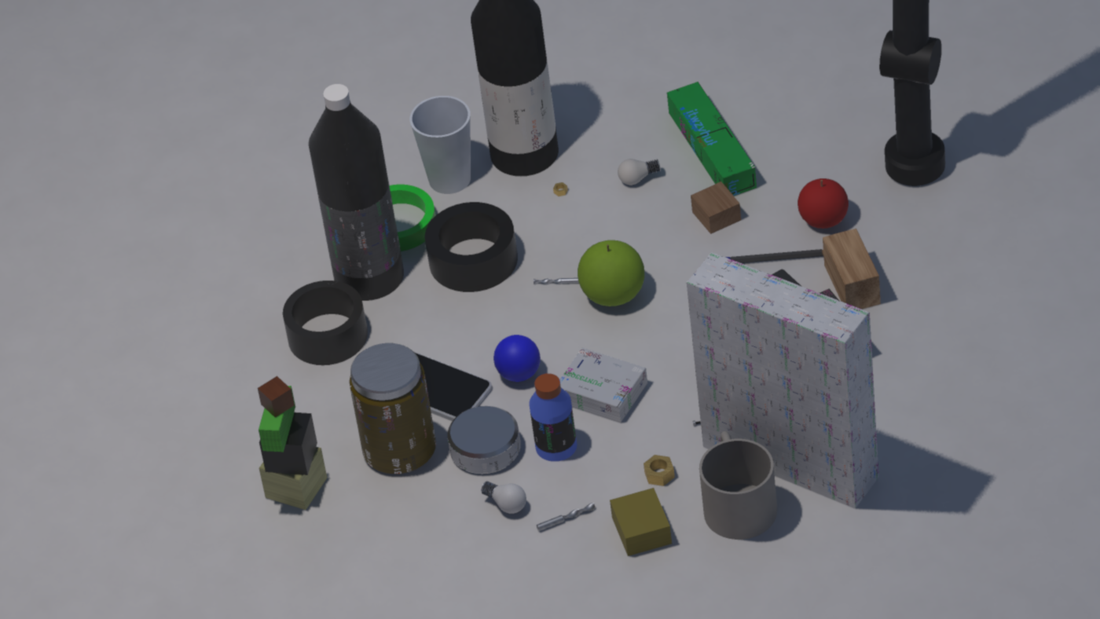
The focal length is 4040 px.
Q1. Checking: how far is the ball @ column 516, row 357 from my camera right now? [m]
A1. About 4.85 meters.

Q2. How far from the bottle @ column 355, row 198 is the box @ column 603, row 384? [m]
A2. About 0.38 meters.

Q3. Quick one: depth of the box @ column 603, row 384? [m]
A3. About 4.83 meters.

